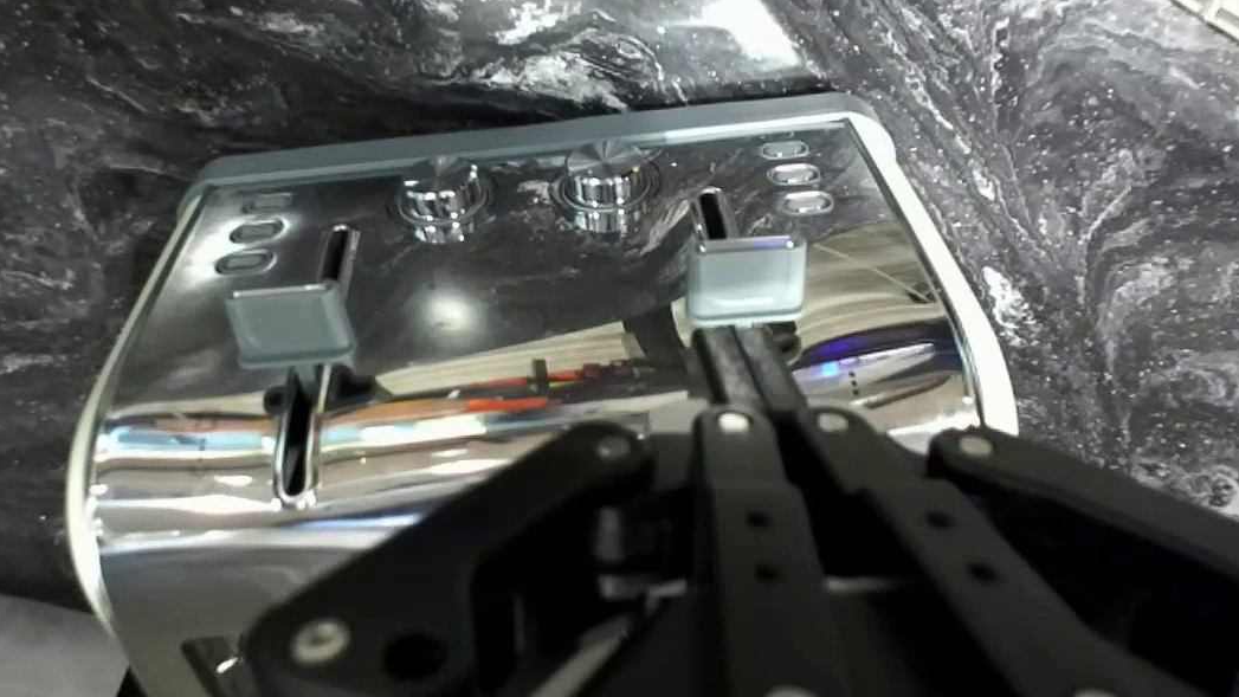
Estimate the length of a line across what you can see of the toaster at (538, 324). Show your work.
True size ≈ 27.4 cm
Opposite edges: (66, 497), (912, 188)
Size in the image = sqrt((912 - 66)^2 + (497 - 188)^2) = 901 px
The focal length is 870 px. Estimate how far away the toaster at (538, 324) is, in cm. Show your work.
Depth = focal length * true size / size in the image = 870 * 27.4 / 901 = 26.5 cm
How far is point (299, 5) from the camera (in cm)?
30.8
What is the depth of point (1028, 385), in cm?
44.2
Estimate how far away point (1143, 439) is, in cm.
46.9
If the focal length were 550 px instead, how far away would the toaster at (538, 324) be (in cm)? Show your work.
Depth = focal length * true size / size in the image = 550 * 27.4 / 901 = 16.7 cm
